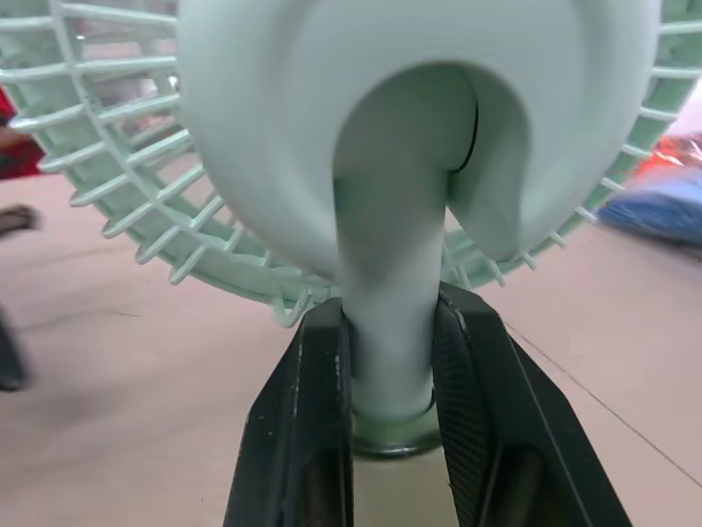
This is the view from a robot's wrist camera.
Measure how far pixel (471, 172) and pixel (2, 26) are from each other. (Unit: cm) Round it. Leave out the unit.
8
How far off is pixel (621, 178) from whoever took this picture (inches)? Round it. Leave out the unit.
4
